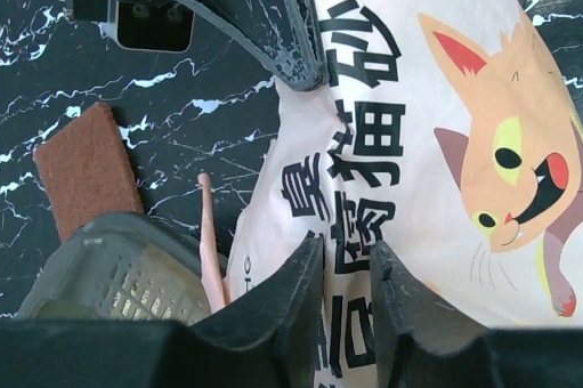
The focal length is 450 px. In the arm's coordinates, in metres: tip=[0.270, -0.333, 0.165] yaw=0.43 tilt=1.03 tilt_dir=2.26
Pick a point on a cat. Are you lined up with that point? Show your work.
Cat: at (510, 156)
Where the gripper would land if lowered straight down: (346, 252)
Error right in the image ≈ 0.051 m
Error up in the image ≈ 0.037 m
Image right, in the arm's axes = (cos(yaw), sin(yaw)) = (cos(0.43), sin(0.43)) = (0.909, 0.417)
Image up, in the arm's axes = (-sin(yaw), cos(yaw)) = (-0.417, 0.909)
Move = error right × image right + error up × image up = 0.051 × (0.909, 0.417) + 0.037 × (-0.417, 0.909) = (0.031, 0.055) m
Goal = tip + move = (0.270, -0.333) + (0.031, 0.055) = (0.301, -0.278) m
Length of the move = √(0.031² + 0.055²) = 0.063 m
Lined up (within 0.02 m)? 0.063 ≥ 0.02, so no
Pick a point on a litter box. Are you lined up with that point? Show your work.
Litter box: at (112, 276)
Where the gripper would land if lowered straight down: (346, 252)
Error right in the image ≈ -0.192 m
Error up in the image ≈ -0.021 m
Image right, in the arm's axes = (cos(yaw), sin(yaw)) = (cos(0.43), sin(0.43)) = (0.909, 0.417)
Image up, in the arm's axes = (-sin(yaw), cos(yaw)) = (-0.417, 0.909)
Move = error right × image right + error up × image up = -0.192 × (0.909, 0.417) + (-0.021) × (-0.417, 0.909) = (-0.166, -0.099) m
Goal = tip + move = (0.270, -0.333) + (-0.166, -0.099) = (0.104, -0.432) m
Length of the move = √((-0.166)² + (-0.099)²) = 0.193 m
Lined up (within 0.02 m)? 0.193 ≥ 0.02, so no
